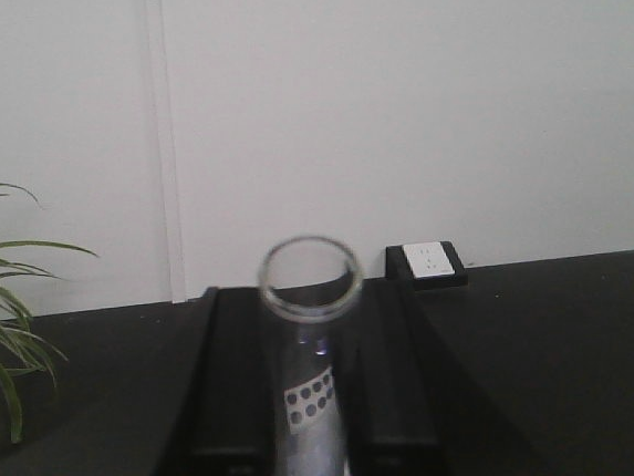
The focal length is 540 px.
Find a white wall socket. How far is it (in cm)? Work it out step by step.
Location: (426, 257)
Edge pixels: (409, 261), (447, 257)
Size in the image = √((447 − 409)² + (261 − 257)²) = 38 px
Real size ≈ 8.2 cm
Distance = focal length × real size / size in the image = 540 × 8.2 / 38 = 116.5 cm
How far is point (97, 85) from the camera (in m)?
0.950
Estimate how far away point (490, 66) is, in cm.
110.9
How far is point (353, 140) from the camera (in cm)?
107.8
